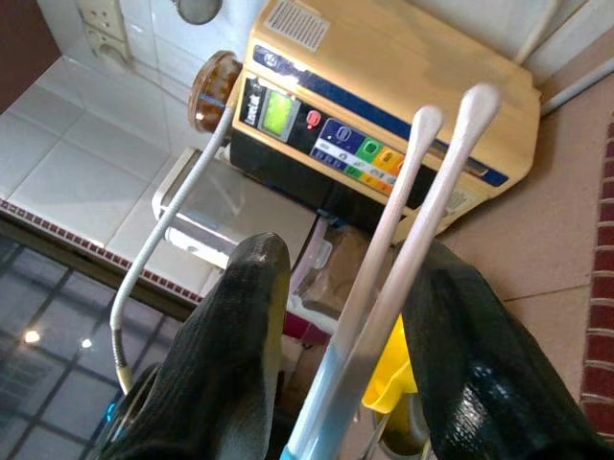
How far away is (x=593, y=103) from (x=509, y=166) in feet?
0.29

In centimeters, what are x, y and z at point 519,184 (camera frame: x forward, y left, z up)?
(37.7, -20.7, 4.0)

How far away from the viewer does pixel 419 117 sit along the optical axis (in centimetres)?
10.5

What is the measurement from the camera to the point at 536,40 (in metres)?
0.39

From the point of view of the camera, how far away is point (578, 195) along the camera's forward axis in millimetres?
300

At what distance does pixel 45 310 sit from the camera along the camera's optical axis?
1068 mm

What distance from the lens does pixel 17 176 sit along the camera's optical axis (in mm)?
907

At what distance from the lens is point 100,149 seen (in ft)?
3.11

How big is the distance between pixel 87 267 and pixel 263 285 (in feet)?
3.34

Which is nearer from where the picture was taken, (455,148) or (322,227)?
(455,148)

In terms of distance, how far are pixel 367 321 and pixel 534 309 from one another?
0.874ft

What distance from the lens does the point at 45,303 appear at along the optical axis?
42.09 inches

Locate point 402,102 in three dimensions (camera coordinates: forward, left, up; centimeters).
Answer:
(32.6, -8.0, 10.4)

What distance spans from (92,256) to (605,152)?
97.7cm

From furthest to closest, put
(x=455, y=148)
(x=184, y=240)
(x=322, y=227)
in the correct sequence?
(x=184, y=240) → (x=322, y=227) → (x=455, y=148)

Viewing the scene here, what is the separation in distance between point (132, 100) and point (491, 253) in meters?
0.80

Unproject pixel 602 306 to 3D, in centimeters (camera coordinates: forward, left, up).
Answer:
(23.9, -18.2, -5.0)

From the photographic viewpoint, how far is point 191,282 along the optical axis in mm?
898

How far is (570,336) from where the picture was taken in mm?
248

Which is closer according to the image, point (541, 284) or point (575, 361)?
point (575, 361)

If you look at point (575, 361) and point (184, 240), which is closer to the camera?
point (575, 361)

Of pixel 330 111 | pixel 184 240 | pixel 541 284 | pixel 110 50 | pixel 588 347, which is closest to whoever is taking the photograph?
pixel 588 347

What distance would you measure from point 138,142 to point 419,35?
806mm
